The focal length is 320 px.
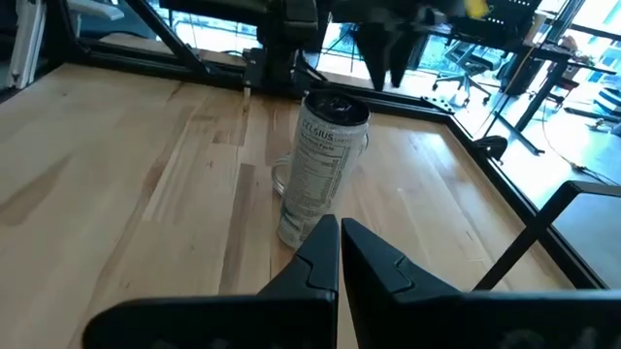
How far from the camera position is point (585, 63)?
2.52 meters

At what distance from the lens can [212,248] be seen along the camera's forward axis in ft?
1.01

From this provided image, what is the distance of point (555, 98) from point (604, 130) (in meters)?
0.85

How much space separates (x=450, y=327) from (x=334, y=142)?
209 mm

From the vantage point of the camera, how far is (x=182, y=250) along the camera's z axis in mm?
300

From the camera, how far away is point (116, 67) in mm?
547

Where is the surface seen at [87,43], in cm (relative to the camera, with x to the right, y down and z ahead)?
(-40.6, -23.4, 55.4)

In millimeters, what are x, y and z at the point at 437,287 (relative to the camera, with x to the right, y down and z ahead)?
(23, 22, 61)

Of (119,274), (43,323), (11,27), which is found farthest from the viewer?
(11,27)

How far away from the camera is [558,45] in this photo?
8.196 ft

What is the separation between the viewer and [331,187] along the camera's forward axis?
27.2cm

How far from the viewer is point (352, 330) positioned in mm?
275

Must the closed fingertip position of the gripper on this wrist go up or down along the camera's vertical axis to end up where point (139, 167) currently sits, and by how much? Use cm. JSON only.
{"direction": "up", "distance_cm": 2.8}

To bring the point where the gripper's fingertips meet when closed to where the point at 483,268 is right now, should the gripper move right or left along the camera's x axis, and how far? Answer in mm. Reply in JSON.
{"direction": "right", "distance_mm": 185}

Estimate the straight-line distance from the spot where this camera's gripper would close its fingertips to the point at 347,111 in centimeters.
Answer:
15.8

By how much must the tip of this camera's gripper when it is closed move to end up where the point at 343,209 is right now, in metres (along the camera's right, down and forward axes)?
(0.024, 0.025, 0.286)

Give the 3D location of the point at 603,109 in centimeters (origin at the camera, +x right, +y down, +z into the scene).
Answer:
(349.3, -80.6, 381.2)

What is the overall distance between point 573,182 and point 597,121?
4976mm

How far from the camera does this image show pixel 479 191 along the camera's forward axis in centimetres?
49.8

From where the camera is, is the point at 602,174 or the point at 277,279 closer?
the point at 277,279

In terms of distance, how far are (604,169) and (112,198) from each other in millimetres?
3829

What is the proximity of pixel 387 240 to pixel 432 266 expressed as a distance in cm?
5.5

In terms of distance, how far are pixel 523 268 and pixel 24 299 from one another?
0.50 m

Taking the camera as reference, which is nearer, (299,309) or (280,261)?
(299,309)

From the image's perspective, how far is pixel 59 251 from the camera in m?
0.27

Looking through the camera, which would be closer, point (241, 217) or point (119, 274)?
point (119, 274)

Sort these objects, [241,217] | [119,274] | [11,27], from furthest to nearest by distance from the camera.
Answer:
[11,27]
[241,217]
[119,274]
